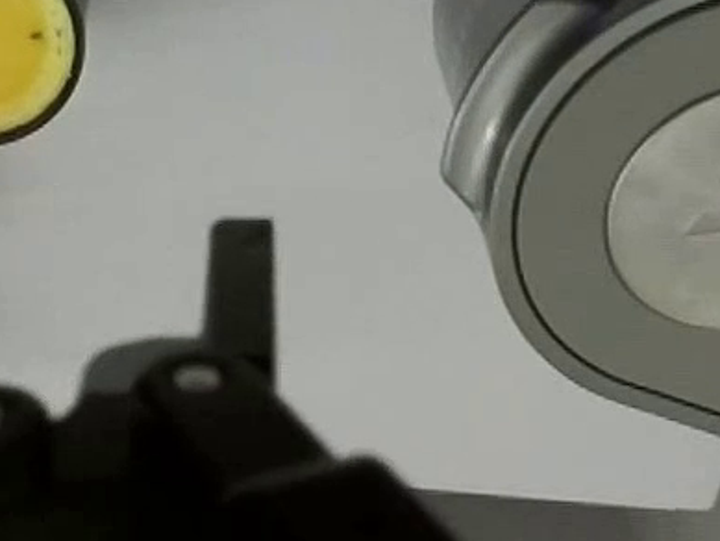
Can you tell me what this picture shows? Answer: A dark gripper finger reaches over a pale surface, with a large rounded grey and silver object on the right and part of a round yellow object in the top left corner.
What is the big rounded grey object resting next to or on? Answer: It appears over the pale, flat surface, to the right of the dark gripper finger.
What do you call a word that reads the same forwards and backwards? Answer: A palindrome
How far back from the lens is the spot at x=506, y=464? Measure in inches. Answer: 29.8 inches
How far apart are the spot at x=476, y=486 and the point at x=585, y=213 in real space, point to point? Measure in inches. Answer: 19.1 inches
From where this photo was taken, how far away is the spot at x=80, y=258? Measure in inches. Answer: 25.8 inches
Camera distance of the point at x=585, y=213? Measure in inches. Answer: 11.7 inches
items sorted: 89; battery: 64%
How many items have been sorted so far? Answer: 89 items
